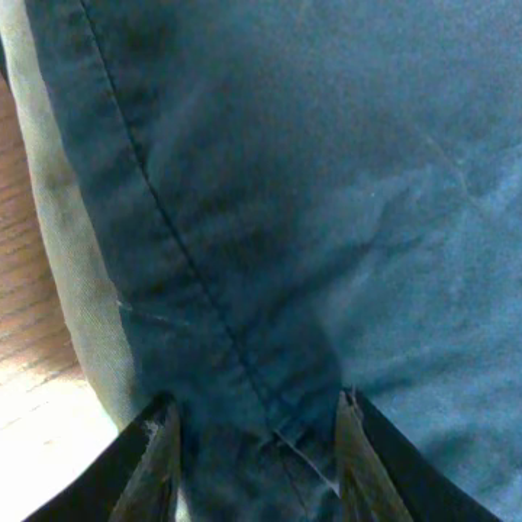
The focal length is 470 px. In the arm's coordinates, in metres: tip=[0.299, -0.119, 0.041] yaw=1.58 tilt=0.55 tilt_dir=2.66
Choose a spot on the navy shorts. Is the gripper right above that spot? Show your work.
Navy shorts: at (447, 218)
Spot straight below the gripper: (252, 431)
Error right in the picture ≈ 0.048 m
Error up in the picture ≈ 0.046 m
Picture right, in the arm's axes = (cos(yaw), sin(yaw)) = (cos(1.58), sin(1.58)) = (-0.009, 1.000)
Picture up, in the arm's axes = (-sin(yaw), cos(yaw)) = (-1.000, -0.009)
Move = error right × picture right + error up × picture up = 0.048 × (-0.009, 1.000) + 0.046 × (-1.000, -0.009) = (-0.046, 0.048) m
Goal = tip + move = (0.299, -0.119) + (-0.046, 0.048) = (0.253, -0.071) m
Length of the move = √((-0.046)² + 0.048²) = 0.066 m
Lined up (within 0.02 m)? 0.066 ≥ 0.02, so no
